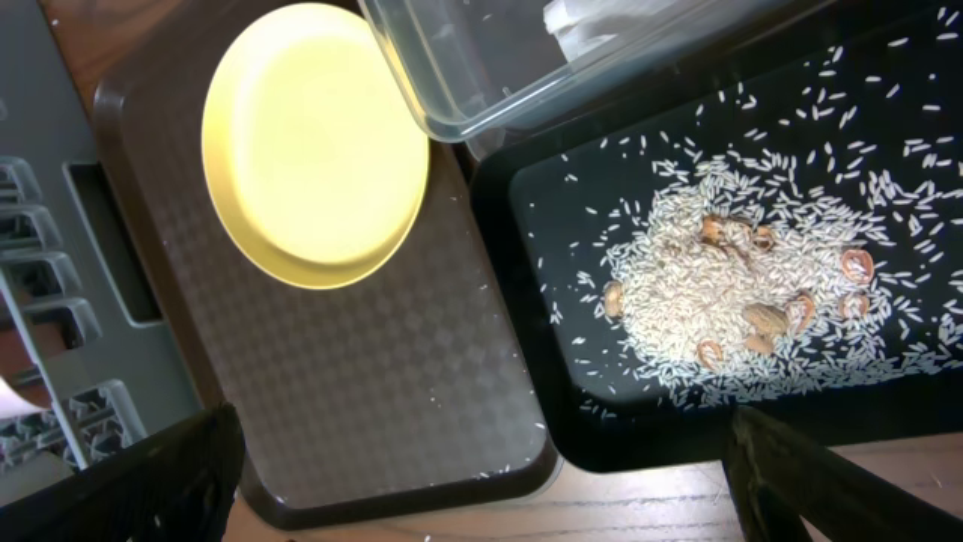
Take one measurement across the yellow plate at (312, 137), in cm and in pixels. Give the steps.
True size ≈ 18.4 cm
Opposite edges: (246, 29), (371, 272)
Apparent size = √((371 − 246)² + (272 − 29)²) = 273 px
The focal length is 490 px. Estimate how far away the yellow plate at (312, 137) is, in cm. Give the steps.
Depth = focal length × true size ÷ apparent size = 490 × 18.4 ÷ 273 = 33.0 cm
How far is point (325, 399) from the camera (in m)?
0.380
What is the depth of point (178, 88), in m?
0.378
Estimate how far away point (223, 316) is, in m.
0.404
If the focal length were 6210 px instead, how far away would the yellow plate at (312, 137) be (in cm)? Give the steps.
Depth = focal length × true size ÷ apparent size = 6210 × 18.4 ÷ 273 = 418.5 cm
